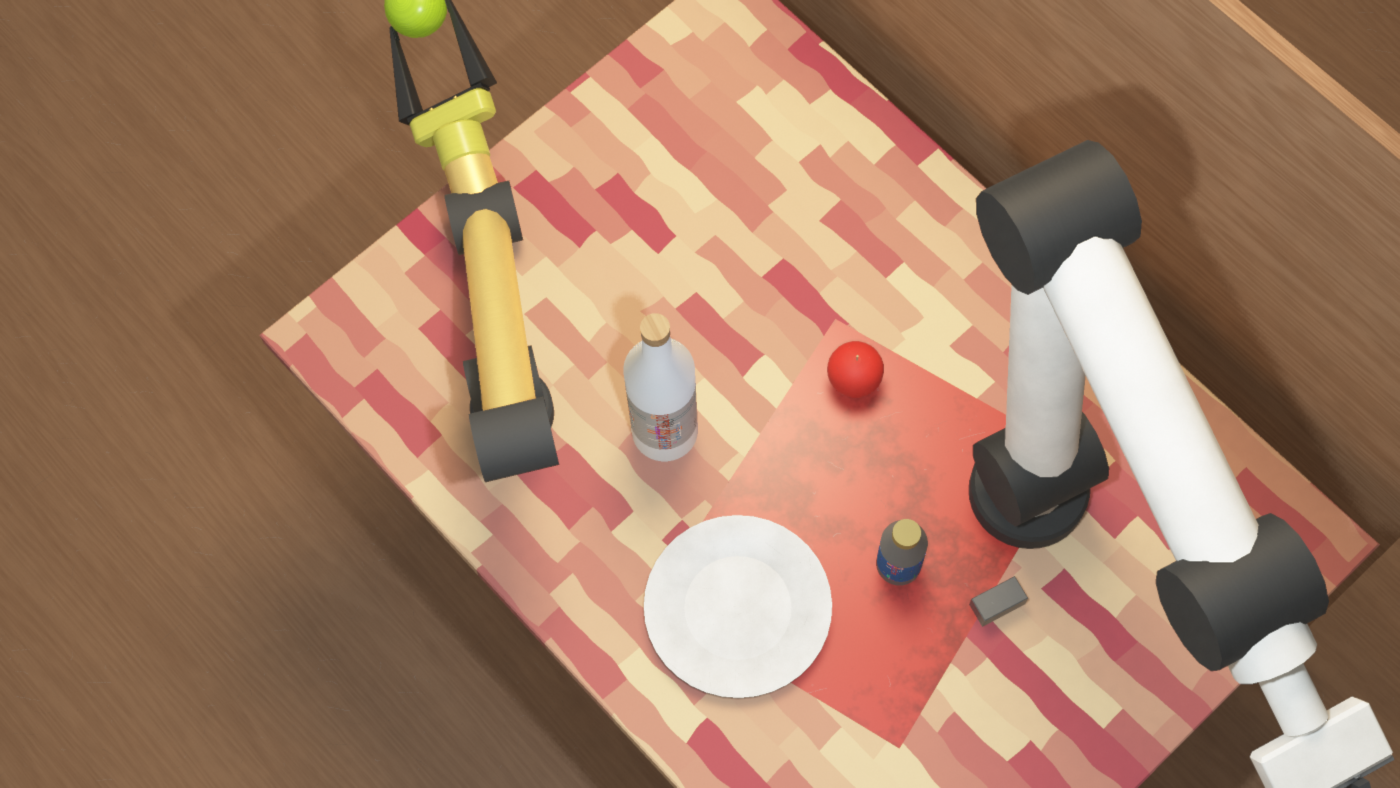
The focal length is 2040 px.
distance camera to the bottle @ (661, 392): 2.14 m
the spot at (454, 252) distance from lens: 2.43 m
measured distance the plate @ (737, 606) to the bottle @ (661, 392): 0.28 m
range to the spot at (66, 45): 3.26 m
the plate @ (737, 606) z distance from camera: 2.26 m
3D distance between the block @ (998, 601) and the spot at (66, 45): 1.86 m
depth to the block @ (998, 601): 2.23 m
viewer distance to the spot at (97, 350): 3.07 m
